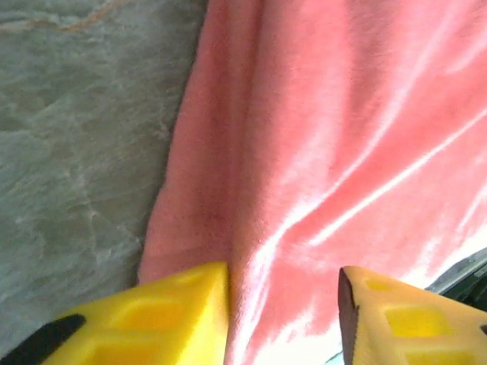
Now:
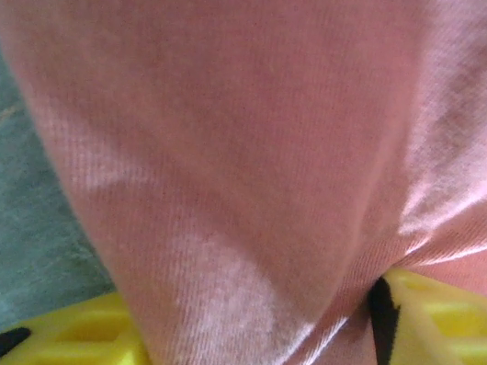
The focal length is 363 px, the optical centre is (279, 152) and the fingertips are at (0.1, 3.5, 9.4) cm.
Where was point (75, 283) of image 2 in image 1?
[148, 162]
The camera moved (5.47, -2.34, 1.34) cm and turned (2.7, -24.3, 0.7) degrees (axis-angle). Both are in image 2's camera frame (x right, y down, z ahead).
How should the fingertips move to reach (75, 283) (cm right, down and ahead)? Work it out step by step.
Same point in image 1: (148, 162)
Lens distortion: small
Corrected for the turn = (148, 162) rotated by (-2.7, 24.3, -0.7) degrees = (307, 179)
Shift in x = 307 - 75 = 232 px
Pixels from centre = 307 - 279 = 28 px
Depth = (focal length * move right - pixels from centre * move ahead) / shift = (363 * 5.47 - 28 * 1.34) / 232 = (1985.61 - 37.52) / 232 = 1948.09 / 232 = 8.4 cm
Right of the camera = (x - centre x) * depth / focal length = (75 - 279) * 8.4 / 363 = -4.7 cm
Down from the camera = (y - centre y) * depth / focal length = (283 - 152) * 8.4 / 363 = 3.0 cm
Offset = (right, down, depth) - fingertips = (-4.7, 3.0, 8.4) - (0.1, 3.5, 9.4) = (-4.8, -0.5, -1.0) cm
Between the fingers? maybe
